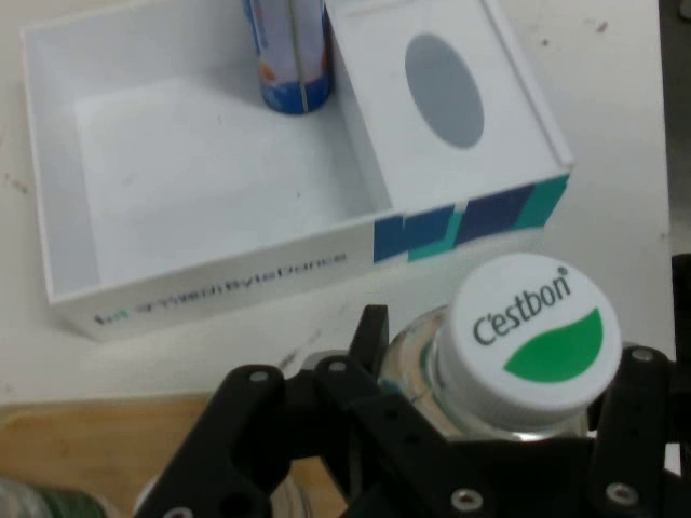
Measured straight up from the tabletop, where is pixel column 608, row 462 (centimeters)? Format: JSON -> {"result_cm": 29.6}
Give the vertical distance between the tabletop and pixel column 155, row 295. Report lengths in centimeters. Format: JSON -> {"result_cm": 5.6}
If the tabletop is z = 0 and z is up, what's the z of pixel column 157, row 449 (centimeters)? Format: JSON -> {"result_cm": 0.0}
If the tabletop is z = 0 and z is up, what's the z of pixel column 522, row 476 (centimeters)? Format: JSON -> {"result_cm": 28.6}
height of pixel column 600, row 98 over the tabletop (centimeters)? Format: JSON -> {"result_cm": 0.0}
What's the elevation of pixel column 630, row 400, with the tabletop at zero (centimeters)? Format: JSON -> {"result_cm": 28.2}
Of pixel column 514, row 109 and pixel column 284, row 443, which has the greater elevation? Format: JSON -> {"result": "pixel column 284, row 443"}
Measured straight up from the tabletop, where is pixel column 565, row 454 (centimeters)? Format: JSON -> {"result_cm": 28.3}
